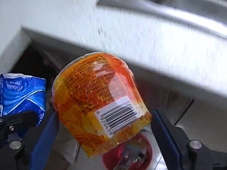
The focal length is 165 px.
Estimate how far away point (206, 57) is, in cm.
18.7
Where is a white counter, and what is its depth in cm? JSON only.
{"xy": [55, 2], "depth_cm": 32.5}
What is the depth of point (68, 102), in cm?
10.3
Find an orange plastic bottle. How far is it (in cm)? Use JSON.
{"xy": [99, 98], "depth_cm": 9.9}
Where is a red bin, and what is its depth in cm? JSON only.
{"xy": [128, 158], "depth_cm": 72.8}
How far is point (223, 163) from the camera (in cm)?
6.0
